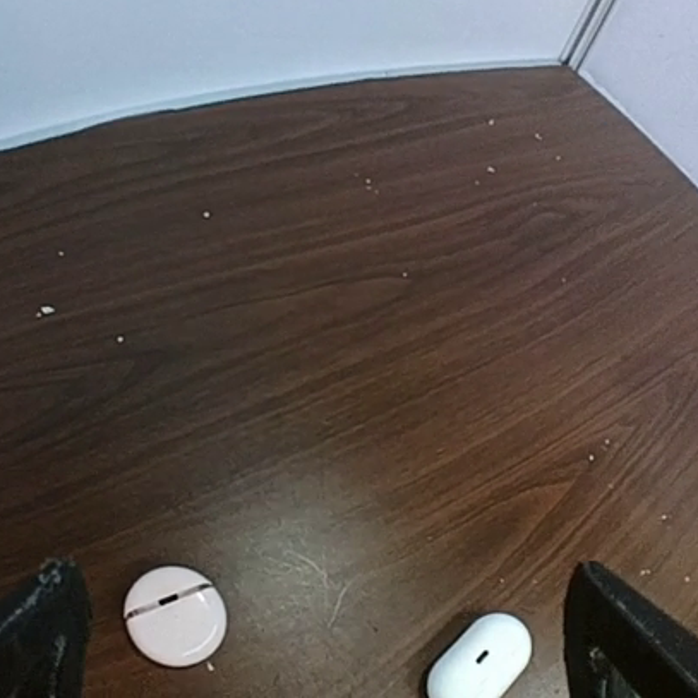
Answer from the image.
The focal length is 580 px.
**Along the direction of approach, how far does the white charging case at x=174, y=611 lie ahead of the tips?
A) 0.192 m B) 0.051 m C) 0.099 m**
C

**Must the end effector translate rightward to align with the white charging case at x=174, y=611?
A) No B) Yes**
A

